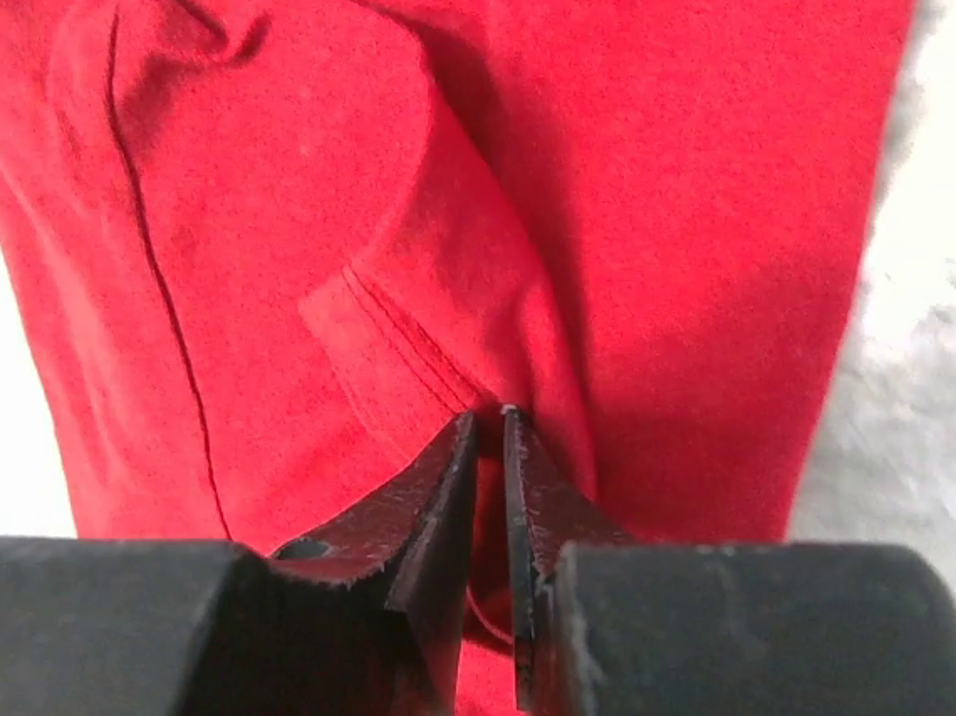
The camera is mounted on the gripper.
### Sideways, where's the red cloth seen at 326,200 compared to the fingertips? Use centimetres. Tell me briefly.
Approximately 3.8 cm to the left.

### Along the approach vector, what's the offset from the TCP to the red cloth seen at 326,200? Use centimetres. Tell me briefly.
Approximately 4.0 cm.

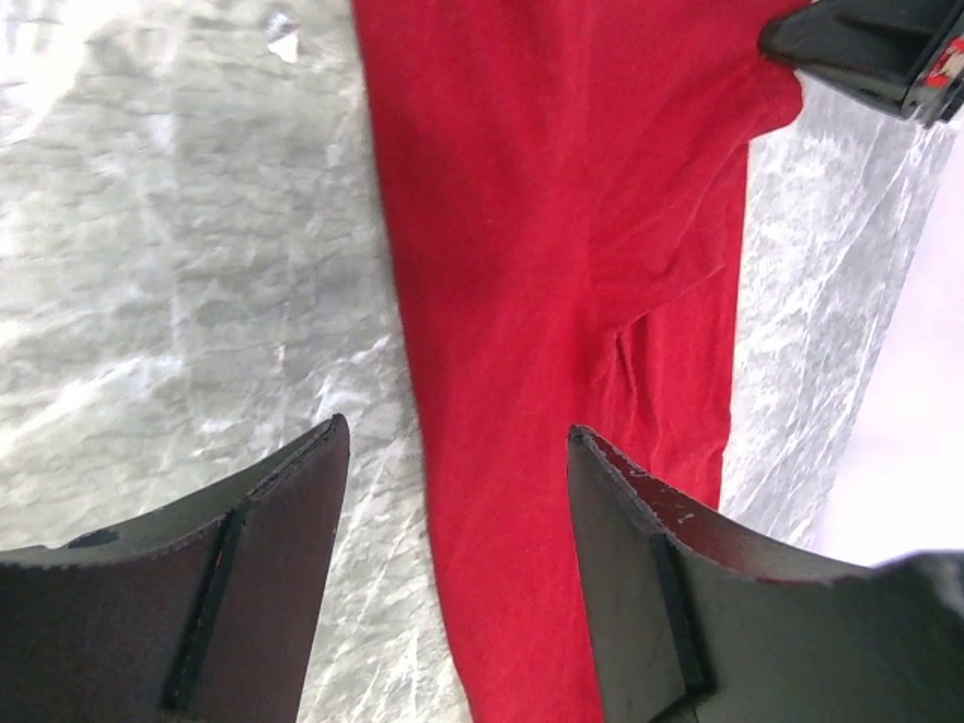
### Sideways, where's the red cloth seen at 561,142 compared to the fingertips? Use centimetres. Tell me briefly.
Approximately 3.8 cm to the right.

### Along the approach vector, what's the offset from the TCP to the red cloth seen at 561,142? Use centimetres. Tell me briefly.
Approximately 14.7 cm.

